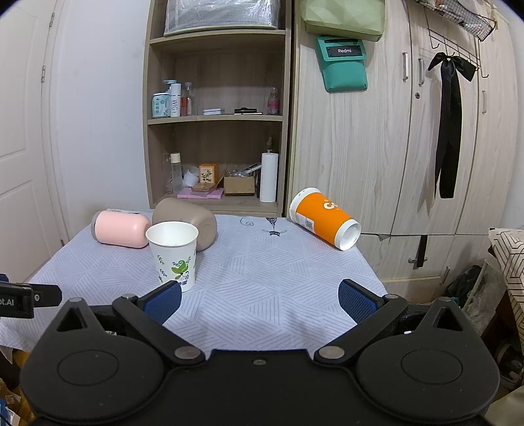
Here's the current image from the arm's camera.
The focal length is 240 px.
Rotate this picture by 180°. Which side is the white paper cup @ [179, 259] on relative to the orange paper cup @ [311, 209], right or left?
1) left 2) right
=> 2
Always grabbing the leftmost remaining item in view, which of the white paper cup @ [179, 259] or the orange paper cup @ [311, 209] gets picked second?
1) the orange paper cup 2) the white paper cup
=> 1
